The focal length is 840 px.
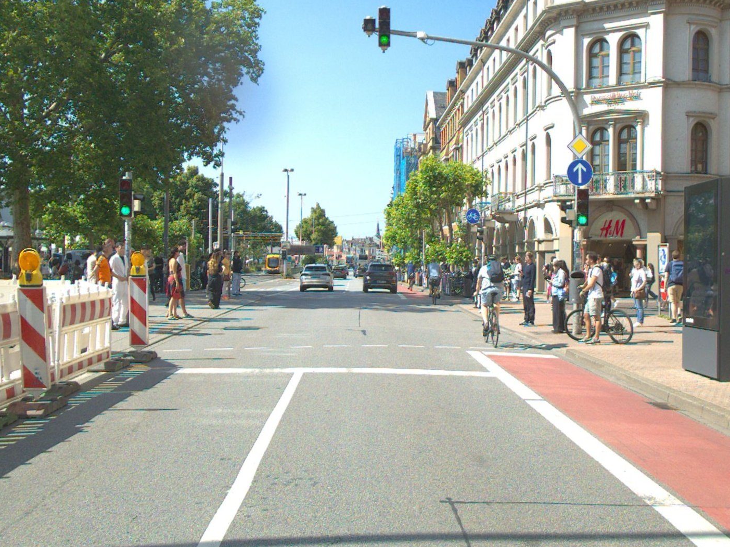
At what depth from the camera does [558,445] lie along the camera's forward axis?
7244 mm

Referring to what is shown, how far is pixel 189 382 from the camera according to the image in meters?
10.6

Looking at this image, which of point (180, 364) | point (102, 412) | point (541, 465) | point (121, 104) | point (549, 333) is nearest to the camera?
point (541, 465)

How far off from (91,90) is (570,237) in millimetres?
21679

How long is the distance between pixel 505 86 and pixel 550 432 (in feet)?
153

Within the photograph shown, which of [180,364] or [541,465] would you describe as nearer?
[541,465]

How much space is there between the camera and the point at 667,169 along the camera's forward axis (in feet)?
121

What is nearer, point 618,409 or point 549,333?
point 618,409

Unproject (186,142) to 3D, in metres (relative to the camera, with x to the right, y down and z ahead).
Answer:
(-6.88, -4.83, 32.48)

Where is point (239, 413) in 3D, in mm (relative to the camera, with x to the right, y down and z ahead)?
(-1269, 1343, 8530)

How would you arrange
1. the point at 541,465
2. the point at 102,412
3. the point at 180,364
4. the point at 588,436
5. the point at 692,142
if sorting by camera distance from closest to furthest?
the point at 541,465 → the point at 588,436 → the point at 102,412 → the point at 180,364 → the point at 692,142

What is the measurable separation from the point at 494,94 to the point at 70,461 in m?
52.0

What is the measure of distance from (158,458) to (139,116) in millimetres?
27212

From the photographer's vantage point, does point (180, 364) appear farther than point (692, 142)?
No

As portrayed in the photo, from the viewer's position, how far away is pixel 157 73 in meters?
30.5

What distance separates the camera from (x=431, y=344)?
1549cm

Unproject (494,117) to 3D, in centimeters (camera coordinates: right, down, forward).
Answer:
(883, -1019, 5720)

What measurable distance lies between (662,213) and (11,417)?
3316 cm

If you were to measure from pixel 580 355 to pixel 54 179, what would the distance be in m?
23.4

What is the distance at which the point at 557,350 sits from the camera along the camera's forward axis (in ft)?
51.5

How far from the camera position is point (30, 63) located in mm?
27928

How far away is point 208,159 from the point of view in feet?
107

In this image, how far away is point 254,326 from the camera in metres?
19.3
